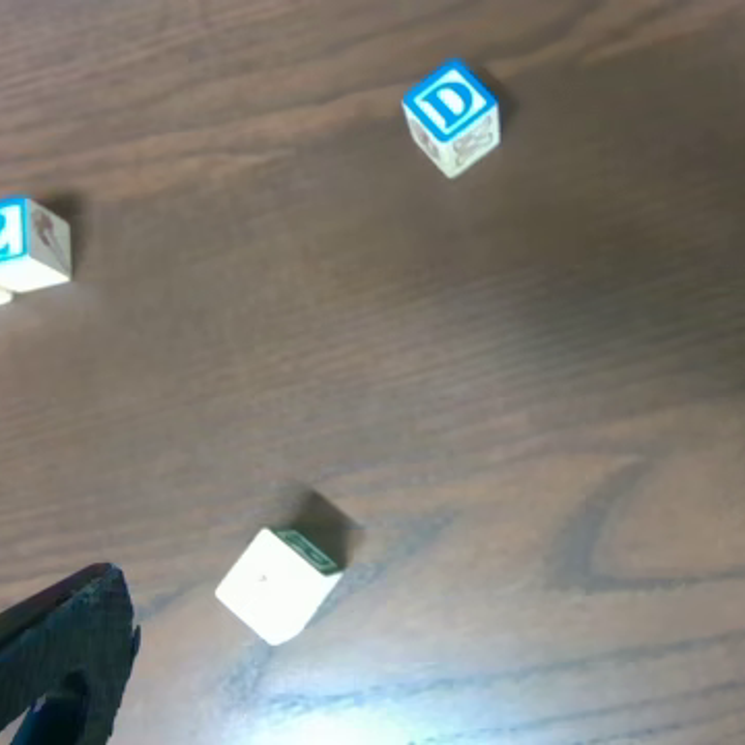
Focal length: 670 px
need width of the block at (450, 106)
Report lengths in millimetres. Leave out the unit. 34
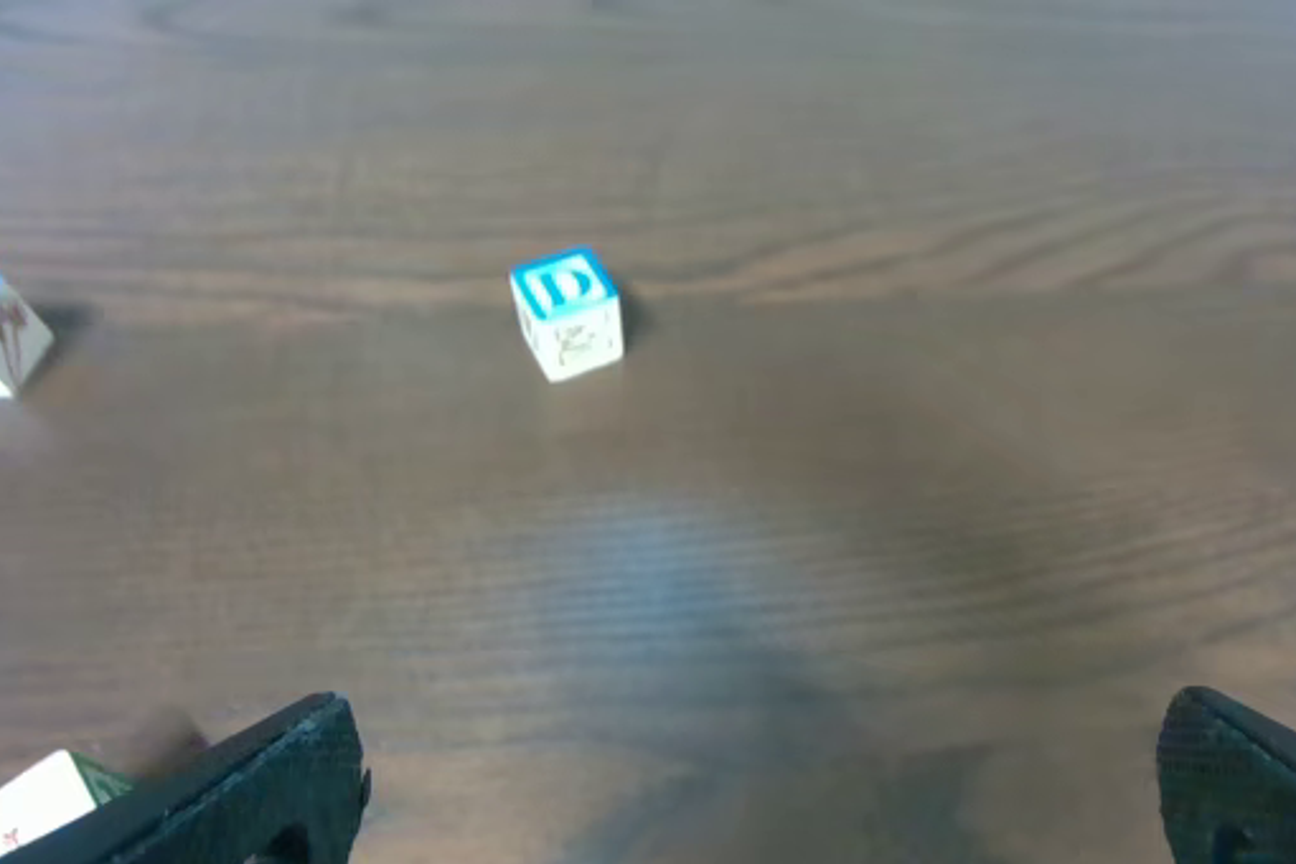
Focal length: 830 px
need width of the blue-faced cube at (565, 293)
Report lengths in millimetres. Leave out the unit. 35
